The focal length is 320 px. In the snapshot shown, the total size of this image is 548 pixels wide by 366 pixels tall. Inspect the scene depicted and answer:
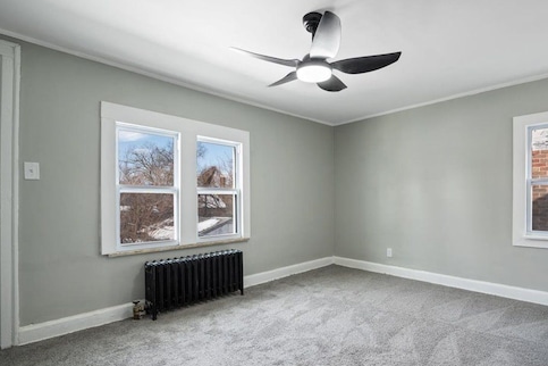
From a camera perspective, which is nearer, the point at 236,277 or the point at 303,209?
the point at 236,277

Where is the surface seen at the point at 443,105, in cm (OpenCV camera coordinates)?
(230, -104, 415)

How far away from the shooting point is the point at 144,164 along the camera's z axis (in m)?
3.55

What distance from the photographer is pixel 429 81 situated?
3.55 m

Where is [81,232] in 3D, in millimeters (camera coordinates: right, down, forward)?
(-1758, 469, 3072)

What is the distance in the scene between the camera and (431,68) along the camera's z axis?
3220 mm

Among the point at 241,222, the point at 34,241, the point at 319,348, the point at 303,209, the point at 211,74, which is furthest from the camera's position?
the point at 303,209

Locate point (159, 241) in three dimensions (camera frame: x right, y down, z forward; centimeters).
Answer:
(-124, 66, 358)

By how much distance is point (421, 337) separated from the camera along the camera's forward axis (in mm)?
2499

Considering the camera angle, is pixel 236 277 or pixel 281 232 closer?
pixel 236 277

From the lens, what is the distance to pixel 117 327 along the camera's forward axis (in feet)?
9.77

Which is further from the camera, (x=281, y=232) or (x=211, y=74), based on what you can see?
(x=281, y=232)

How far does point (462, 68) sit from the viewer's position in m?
3.19

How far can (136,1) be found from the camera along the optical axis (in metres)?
2.34

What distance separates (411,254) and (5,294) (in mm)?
4465

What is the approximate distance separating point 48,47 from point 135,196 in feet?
4.80

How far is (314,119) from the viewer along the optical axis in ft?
17.4

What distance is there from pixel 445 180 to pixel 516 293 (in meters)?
1.59

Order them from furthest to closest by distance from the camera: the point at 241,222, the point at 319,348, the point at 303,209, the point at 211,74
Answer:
the point at 303,209 > the point at 241,222 > the point at 211,74 > the point at 319,348

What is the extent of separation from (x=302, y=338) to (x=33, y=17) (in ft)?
10.6

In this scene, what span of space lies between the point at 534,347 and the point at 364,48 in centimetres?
286

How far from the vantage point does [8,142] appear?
2.77 meters

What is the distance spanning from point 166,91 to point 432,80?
3.00 meters
